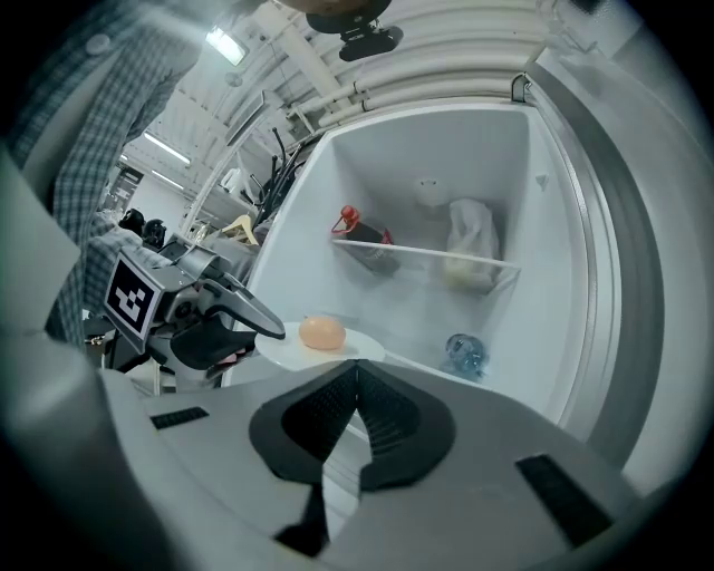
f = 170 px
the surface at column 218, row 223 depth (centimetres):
126
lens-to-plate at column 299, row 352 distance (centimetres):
16
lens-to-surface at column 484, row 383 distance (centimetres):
23
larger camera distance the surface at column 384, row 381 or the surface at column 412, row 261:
surface at column 412, row 261
